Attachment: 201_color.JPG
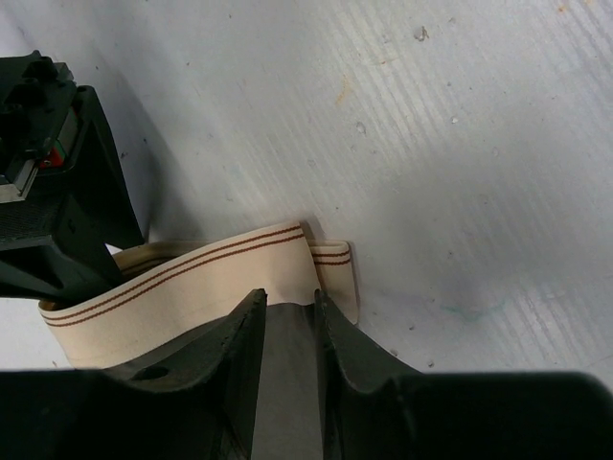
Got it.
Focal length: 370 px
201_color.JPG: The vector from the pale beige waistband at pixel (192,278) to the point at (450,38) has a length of 135 mm.
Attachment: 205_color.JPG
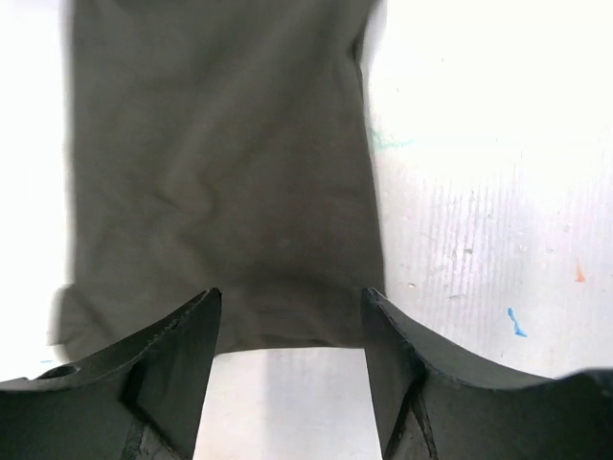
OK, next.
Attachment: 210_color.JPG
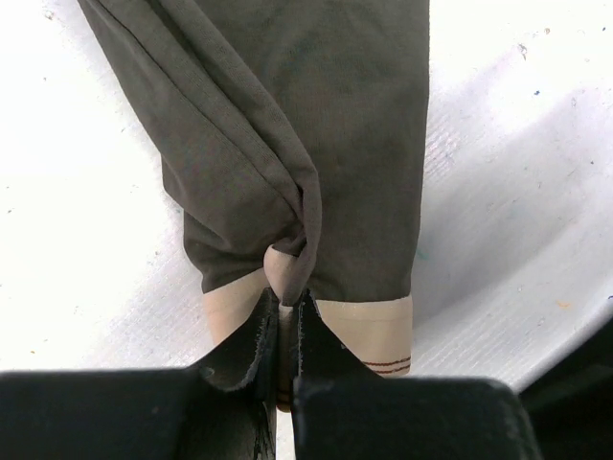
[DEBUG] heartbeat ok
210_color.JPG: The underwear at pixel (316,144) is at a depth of 149 mm.
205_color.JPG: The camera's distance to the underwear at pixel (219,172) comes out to 192 mm.
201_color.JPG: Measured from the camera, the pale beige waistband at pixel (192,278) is 164 mm away.
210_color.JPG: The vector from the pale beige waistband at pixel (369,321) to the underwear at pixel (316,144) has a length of 77 mm.
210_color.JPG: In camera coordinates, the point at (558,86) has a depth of 175 mm.
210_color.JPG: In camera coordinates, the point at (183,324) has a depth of 155 mm.
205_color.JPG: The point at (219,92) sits 186 mm from the camera.
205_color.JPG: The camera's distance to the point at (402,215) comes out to 182 mm.
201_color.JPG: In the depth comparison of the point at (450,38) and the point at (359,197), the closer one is the point at (450,38).
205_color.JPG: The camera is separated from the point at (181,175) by 195 mm.
